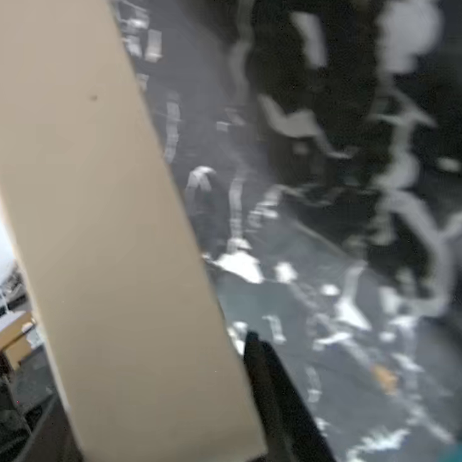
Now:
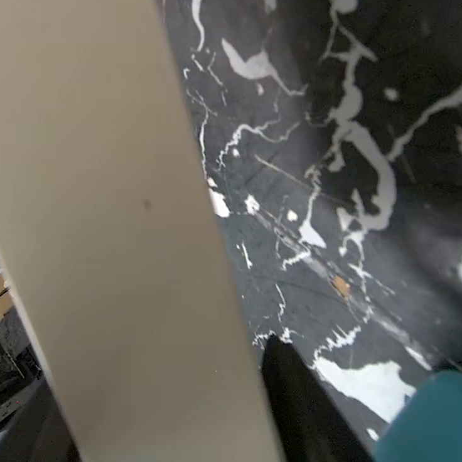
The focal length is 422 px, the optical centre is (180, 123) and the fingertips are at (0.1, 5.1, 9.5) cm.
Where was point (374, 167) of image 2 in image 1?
[428, 245]
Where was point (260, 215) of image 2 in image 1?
[295, 285]
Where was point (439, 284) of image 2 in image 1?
out of view
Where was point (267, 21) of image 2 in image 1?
[311, 78]
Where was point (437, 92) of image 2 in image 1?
out of view
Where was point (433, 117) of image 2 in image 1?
out of view
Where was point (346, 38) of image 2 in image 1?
[397, 100]
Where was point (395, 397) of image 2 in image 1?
out of view
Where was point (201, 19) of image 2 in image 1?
[241, 73]
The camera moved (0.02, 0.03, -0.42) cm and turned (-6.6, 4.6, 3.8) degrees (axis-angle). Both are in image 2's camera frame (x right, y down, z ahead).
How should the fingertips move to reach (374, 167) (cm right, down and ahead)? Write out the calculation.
Match in image 1: (428, 245)
Lens distortion: small
Corrected for the turn = (428, 245) rotated by (6.6, -4.6, -3.8) degrees = (385, 175)
Shift in x = 385 - 374 = 11 px
Pixels from centre = 385 - 180 = 205 px
Depth = (focal length * move right - pixels from centre * move ahead) / shift = (422 * 0.02 - 205 * (-0.42)) / 11 = (8.44 - (-86.1)) / 11 = 94.54 / 11 = 8.6 cm
Right of the camera = (x - centre x) * depth / focal length = (374 - 180) * 8.6 / 422 = 4.0 cm
Down from the camera = (y - centre y) * depth / focal length = (167 - 123) * 8.6 / 422 = 0.9 cm
From the fingertips = (right, down, depth) - fingertips = (4.0, 0.9, 8.6) - (0.1, 5.1, 9.5) = (3.9, -4.2, -0.9) cm
Between the fingers? no
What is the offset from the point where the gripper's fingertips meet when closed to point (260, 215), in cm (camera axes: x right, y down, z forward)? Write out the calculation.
Match in image 1: (295, 285)
Lens distortion: small
Corrected for the turn = (295, 285) rotated by (6.6, -4.6, -3.8) degrees = (264, 223)
Shift in y = 223 - 215 = 8 px, too small to triangulate
Depth ≈ 13.5 cm
Right of the camera ≈ 2.6 cm
Down from the camera ≈ 2.7 cm
From the fingertips = (right, down, depth) - fingertips = (2.6, 2.7, 13.5) - (0.1, 5.1, 9.5) = (2.5, -2.4, 4.0) cm
Between the fingers? no
